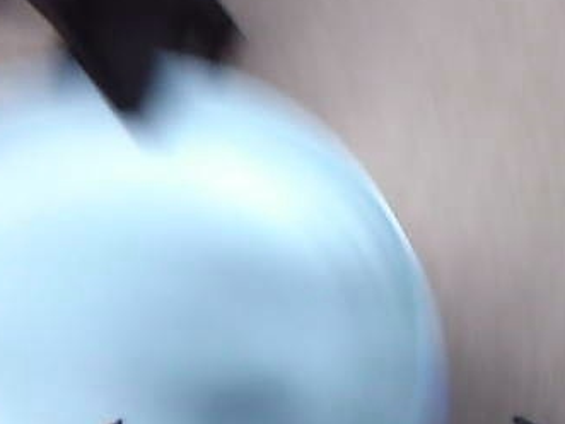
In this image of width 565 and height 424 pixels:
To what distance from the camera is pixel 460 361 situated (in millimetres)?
316

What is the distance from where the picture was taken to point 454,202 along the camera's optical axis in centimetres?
34.4

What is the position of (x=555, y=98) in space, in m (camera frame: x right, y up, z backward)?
(0.119, 0.049, -0.341)

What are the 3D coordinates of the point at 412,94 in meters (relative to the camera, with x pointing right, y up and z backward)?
(0.062, 0.055, -0.374)

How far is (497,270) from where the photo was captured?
0.325 metres

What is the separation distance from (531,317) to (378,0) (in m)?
0.184

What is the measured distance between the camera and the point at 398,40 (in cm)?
38.9

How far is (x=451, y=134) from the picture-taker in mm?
357

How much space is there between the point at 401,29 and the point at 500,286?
14.2 centimetres

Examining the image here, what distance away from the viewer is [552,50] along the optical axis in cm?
35.0

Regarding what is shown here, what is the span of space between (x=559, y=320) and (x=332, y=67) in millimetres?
170

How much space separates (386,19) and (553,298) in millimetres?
167

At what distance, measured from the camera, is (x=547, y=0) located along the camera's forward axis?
14.18 inches

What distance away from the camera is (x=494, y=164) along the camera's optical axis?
13.50 inches

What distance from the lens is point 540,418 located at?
297 mm

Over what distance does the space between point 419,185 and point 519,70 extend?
0.068 m

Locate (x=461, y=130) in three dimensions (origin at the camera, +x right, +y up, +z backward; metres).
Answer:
(0.082, 0.037, -0.356)
